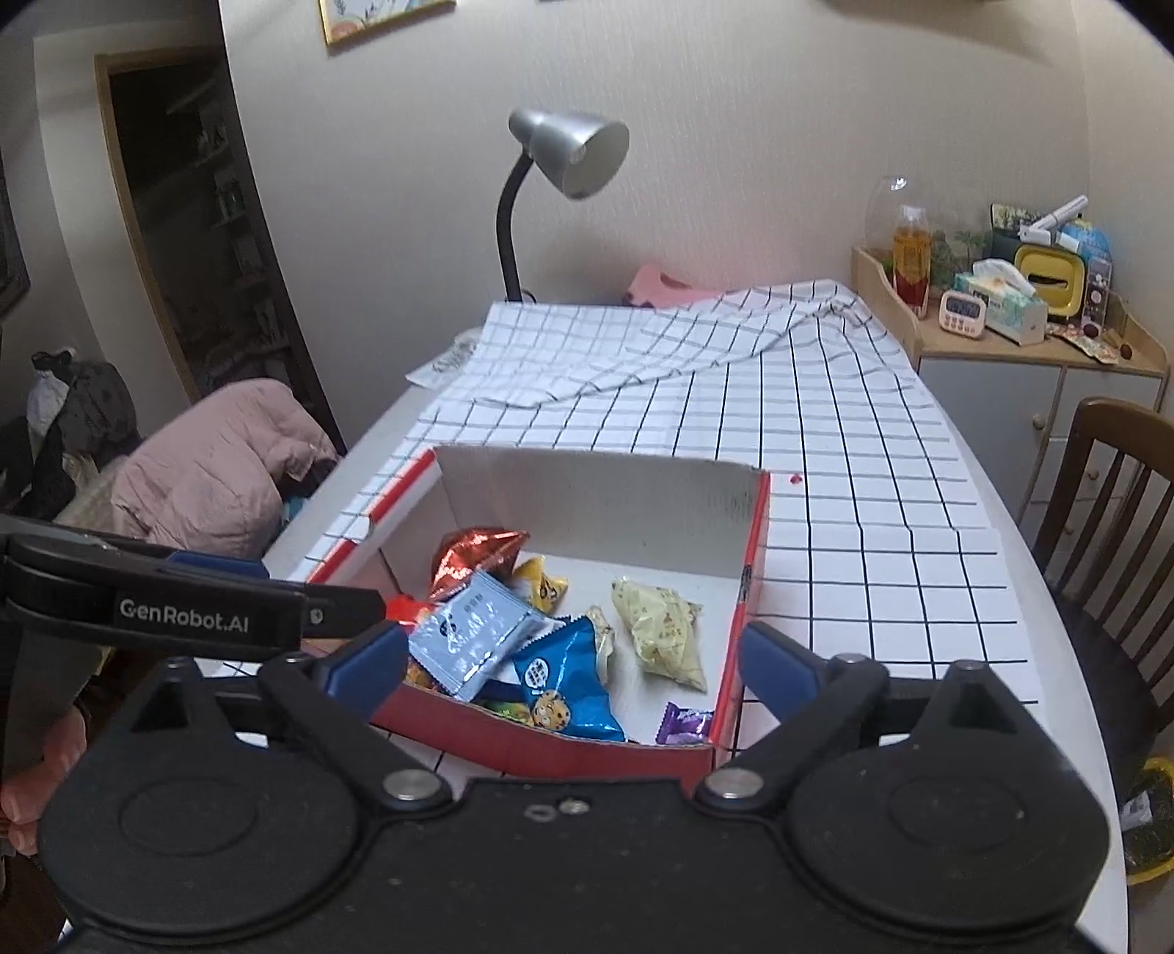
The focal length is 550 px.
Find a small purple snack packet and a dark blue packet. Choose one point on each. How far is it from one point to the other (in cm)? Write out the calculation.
Small purple snack packet: at (682, 726), depth: about 32.3 cm
Dark blue packet: at (569, 700), depth: about 30.7 cm
Offset in the image plane: about 7.7 cm
Depth offset = 32.3 - 30.7 = 1.6 cm
Total distance = sqrt(offset in the image plane^2 + depth offset^2) = sqrt(7.7^2 + 1.6^2) = 7.9 cm
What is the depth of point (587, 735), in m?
0.29
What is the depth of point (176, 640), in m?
0.10
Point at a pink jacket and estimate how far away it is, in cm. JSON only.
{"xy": [197, 488], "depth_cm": 88.5}
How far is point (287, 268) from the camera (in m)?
1.10
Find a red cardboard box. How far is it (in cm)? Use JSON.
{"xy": [682, 525], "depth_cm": 41.2}
